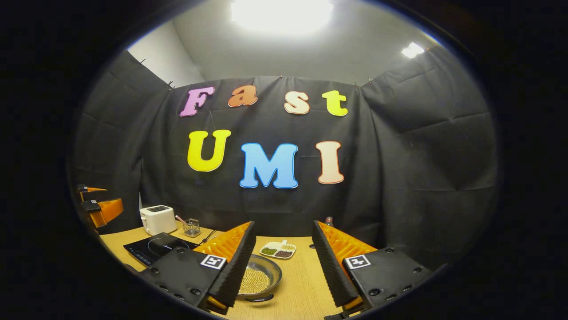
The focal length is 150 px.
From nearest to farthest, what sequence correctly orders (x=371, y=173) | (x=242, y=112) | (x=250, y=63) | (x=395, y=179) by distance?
(x=395, y=179)
(x=371, y=173)
(x=242, y=112)
(x=250, y=63)

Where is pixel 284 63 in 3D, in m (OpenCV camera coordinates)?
(-0.014, -1.996, 1.934)

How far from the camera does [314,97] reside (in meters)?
1.028

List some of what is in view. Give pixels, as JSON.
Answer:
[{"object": "light wooden table", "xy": [301, 284]}, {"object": "white boxy toaster", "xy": [156, 219]}, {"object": "shallow round silver metal pot", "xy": [259, 278]}]

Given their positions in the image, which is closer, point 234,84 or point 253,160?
point 253,160

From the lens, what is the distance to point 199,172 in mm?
853

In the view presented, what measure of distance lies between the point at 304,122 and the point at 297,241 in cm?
87.5

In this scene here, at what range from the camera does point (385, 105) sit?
76.5 cm

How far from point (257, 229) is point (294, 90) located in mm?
1202

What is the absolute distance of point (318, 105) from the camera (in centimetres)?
100.7

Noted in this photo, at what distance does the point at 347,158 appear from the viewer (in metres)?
0.912

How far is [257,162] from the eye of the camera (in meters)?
0.889

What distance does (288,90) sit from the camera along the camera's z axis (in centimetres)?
103.4

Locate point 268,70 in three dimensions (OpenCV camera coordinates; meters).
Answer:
(-0.311, -1.941, 2.114)

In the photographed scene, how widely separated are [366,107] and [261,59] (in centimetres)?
208.8

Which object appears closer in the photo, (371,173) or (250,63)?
(371,173)

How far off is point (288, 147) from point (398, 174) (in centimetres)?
72.4

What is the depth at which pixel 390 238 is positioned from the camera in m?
0.562
